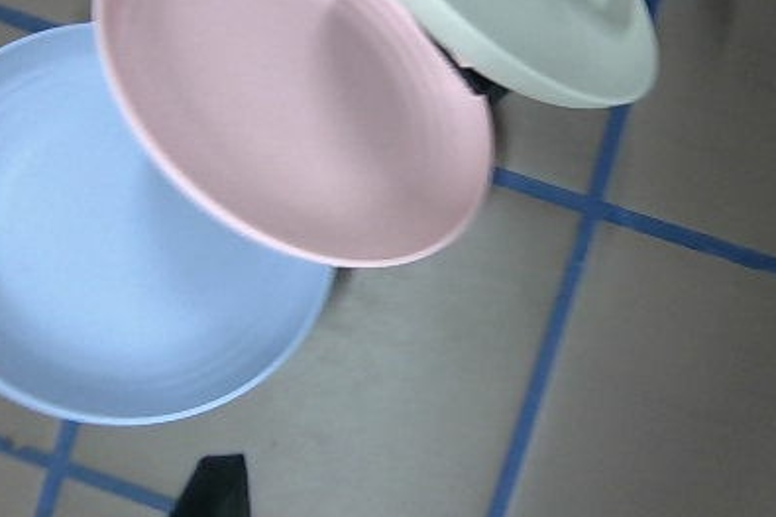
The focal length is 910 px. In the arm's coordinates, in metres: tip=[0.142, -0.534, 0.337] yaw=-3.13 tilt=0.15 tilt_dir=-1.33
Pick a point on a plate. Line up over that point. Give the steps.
Plate: at (73, 282)
Where the gripper would land: (501, 263)
Gap right in the picture ≈ -0.219 m
Gap up in the picture ≈ 0.001 m
Picture right, in the arm's axes = (cos(yaw), sin(yaw)) = (cos(-3.13), sin(-3.13)) = (-1.000, -0.012)
Picture up, in the arm's axes = (-sin(yaw), cos(yaw)) = (0.012, -1.000)
Move = gap right × picture right + gap up × picture up = -0.219 × (-1.000, -0.012) + 0.001 × (0.012, -1.000) = (0.219, 0.002) m
Target = tip + move = (0.142, -0.534) + (0.219, 0.002) = (0.361, -0.532) m
Length of the move = √(0.219² + 0.002²) = 0.219 m
Lined up to begin with (within 0.02 m)? 0.219 ≥ 0.02, so no
